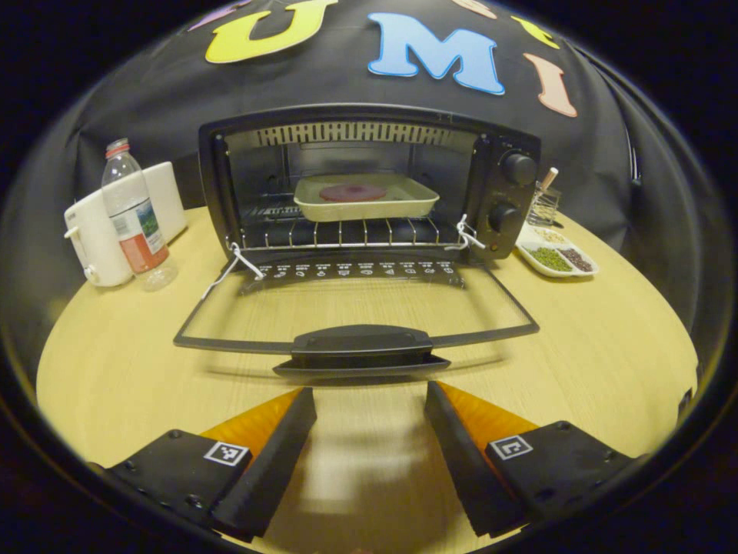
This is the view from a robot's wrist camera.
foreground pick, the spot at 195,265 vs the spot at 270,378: spot at 270,378
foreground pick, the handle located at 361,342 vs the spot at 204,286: handle located at 361,342
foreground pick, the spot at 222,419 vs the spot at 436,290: spot at 222,419
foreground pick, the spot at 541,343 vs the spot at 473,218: spot at 541,343
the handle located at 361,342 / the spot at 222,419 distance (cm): 13.2
